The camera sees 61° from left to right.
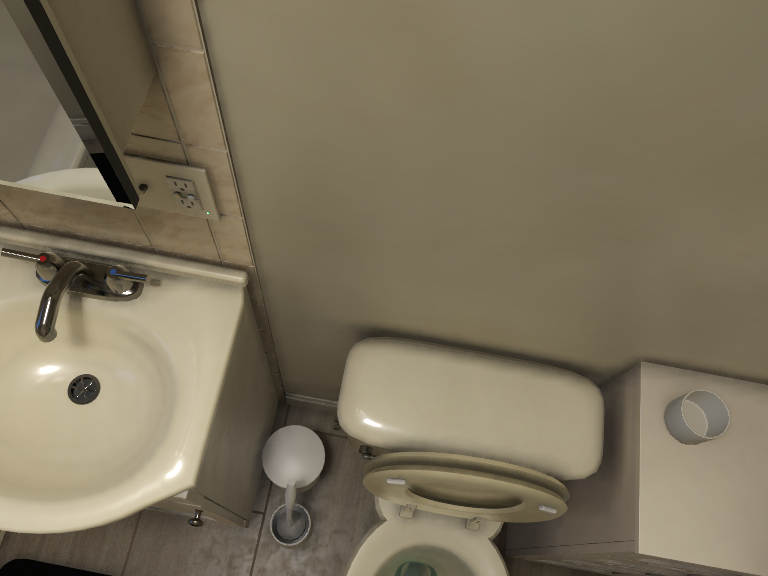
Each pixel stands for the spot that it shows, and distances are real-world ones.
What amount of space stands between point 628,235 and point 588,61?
285mm

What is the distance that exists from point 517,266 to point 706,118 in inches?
13.62

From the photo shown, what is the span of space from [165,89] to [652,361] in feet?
2.868

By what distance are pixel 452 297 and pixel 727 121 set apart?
0.505 meters

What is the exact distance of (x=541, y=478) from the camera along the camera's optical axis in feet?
3.395

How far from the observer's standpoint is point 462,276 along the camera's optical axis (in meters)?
0.930

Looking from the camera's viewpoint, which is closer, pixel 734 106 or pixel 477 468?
pixel 734 106

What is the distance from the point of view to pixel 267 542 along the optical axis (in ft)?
5.573

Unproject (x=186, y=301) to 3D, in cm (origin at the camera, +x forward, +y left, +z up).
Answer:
(101.4, 30.4, -2.1)

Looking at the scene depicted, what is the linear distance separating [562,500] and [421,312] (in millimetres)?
384

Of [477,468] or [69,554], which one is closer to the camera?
[477,468]

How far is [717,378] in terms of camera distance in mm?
1110

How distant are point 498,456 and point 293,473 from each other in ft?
2.059

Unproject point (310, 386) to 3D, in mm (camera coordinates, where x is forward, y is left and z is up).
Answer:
(1665, 186, -249)

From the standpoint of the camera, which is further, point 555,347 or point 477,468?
point 555,347

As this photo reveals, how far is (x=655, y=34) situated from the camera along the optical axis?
0.493 meters

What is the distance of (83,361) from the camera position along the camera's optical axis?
1.078 metres

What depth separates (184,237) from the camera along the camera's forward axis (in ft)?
3.117

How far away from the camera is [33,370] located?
1.057m

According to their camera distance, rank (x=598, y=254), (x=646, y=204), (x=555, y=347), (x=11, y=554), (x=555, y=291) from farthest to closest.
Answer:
(x=11, y=554)
(x=555, y=347)
(x=555, y=291)
(x=598, y=254)
(x=646, y=204)

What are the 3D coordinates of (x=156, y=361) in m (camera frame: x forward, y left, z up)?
(1.026, 0.355, -0.115)

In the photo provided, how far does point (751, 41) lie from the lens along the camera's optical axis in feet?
1.588

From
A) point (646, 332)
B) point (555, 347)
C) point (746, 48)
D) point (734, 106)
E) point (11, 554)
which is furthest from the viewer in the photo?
point (11, 554)
